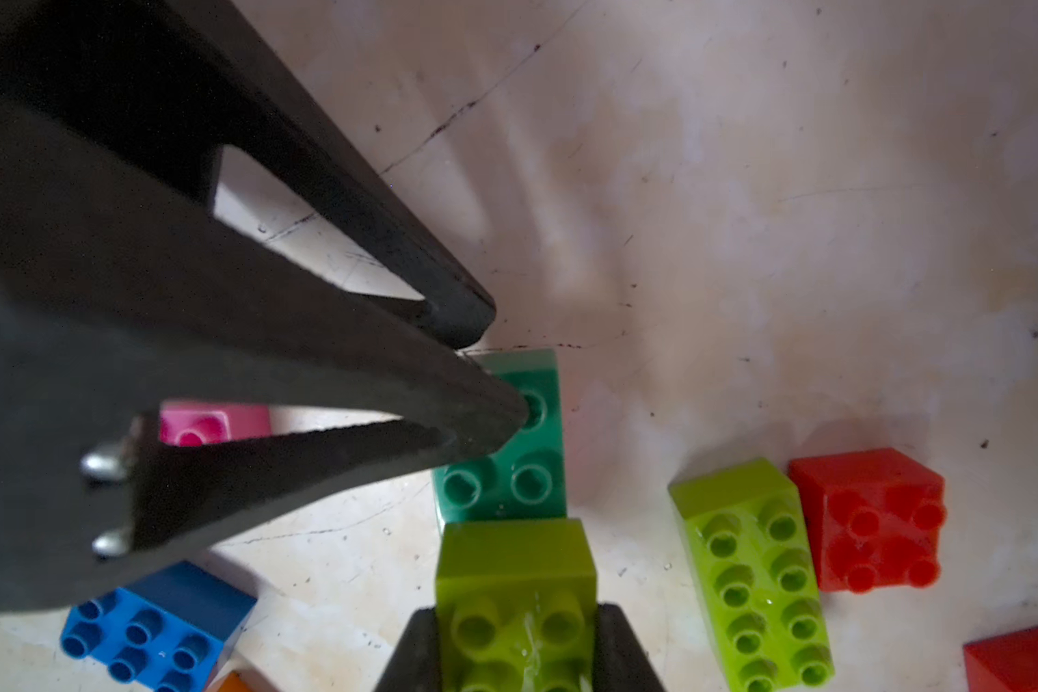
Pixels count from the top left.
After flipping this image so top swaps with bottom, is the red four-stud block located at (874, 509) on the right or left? right
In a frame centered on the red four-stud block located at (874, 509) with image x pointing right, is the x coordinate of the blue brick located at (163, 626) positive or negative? negative
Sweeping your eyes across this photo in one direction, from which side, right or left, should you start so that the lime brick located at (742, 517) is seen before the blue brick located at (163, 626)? right
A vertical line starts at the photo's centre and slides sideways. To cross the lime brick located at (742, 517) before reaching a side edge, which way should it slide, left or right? right
